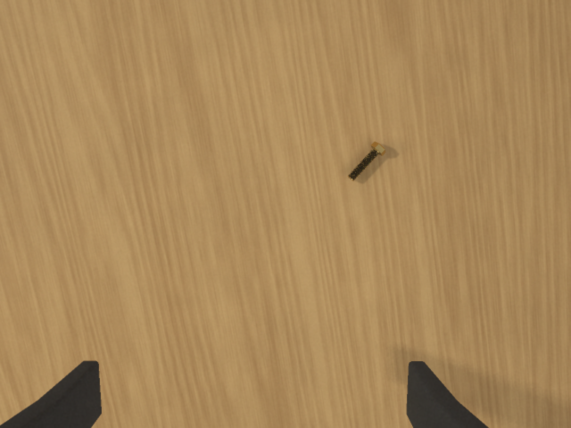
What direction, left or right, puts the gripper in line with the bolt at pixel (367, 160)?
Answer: Right.
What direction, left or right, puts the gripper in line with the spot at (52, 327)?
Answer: Left.
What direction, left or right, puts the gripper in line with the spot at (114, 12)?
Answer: Left.
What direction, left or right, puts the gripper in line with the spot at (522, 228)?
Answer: Right.
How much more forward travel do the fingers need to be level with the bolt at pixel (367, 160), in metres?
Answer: ~0.097 m.
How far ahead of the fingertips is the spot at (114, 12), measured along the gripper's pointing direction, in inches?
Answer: ~3.9 in.
